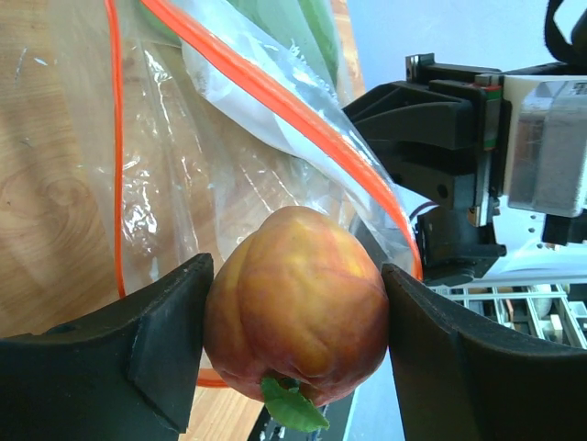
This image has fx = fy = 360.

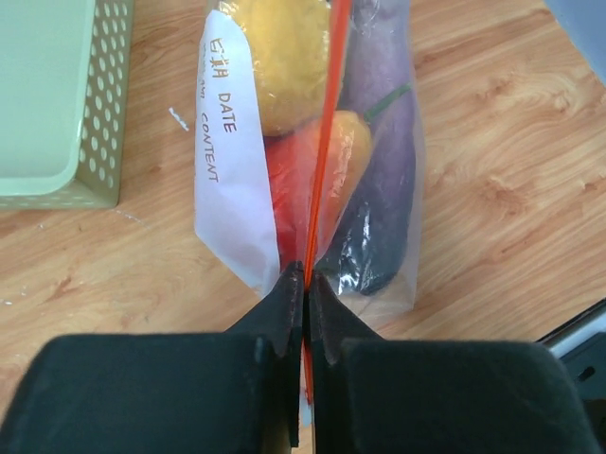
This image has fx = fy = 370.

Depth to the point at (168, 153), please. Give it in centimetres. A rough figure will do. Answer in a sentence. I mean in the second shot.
I'd say 30 cm.
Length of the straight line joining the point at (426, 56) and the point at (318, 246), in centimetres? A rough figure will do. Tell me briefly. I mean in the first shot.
Just about 18 cm.
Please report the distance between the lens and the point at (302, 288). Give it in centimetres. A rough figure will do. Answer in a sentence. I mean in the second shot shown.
It's 12 cm away.
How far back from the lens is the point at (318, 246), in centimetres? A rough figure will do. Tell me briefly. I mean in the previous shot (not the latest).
Somewhere near 11 cm.
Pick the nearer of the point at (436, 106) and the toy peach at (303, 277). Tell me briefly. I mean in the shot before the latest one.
the toy peach at (303, 277)
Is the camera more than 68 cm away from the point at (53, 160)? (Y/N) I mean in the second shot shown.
N
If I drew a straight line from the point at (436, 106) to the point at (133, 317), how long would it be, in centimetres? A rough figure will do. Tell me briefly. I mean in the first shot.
16 cm or so.
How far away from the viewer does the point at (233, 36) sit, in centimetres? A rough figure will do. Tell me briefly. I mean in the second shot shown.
Around 12 cm.
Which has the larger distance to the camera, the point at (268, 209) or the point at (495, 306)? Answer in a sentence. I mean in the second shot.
The point at (495, 306) is deeper.
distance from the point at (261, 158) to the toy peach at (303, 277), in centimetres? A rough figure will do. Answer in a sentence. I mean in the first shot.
They're about 17 cm apart.
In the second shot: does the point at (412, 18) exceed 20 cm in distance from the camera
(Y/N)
Y
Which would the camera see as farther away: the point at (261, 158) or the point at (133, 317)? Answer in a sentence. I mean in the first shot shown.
The point at (261, 158) is farther.
